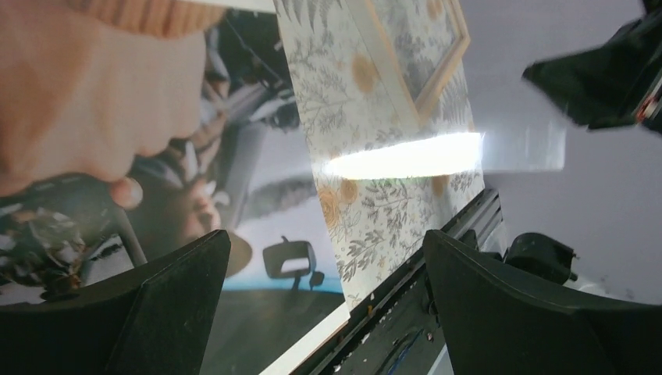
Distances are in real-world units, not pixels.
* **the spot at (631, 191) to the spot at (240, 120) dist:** 72.4 cm
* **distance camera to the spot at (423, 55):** 52.4 cm
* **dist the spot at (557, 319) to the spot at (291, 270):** 22.9 cm
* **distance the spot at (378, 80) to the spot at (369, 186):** 13.6 cm
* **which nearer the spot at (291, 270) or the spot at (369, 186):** The spot at (291, 270)
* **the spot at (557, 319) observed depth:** 6.3 cm
